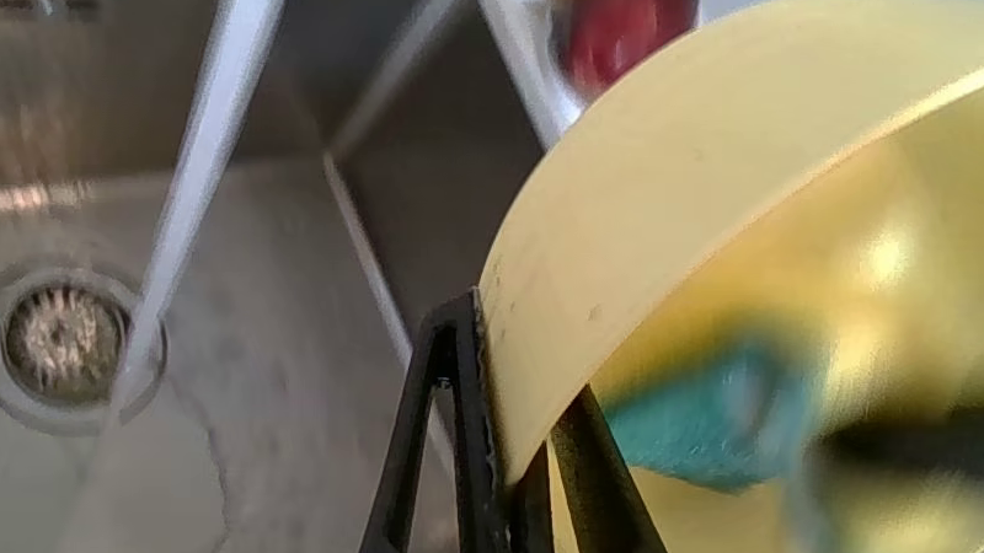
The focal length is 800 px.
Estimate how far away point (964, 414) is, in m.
0.15
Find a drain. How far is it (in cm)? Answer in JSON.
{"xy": [48, 333], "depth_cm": 49.9}
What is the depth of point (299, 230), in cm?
59.7
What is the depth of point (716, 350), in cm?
17.2
